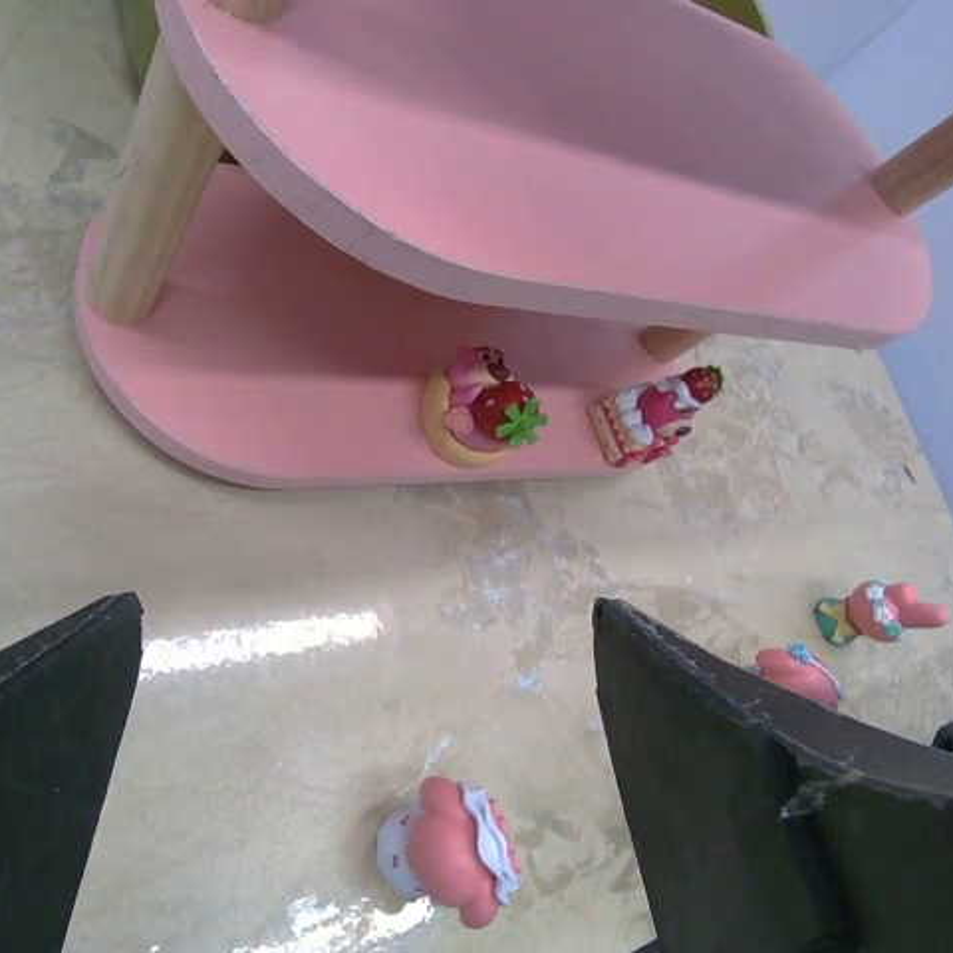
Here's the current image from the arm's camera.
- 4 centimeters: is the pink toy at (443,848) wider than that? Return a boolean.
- True
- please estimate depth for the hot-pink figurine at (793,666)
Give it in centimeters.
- About 45.3 centimeters
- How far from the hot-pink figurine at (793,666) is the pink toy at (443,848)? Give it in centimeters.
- About 26.3 centimeters
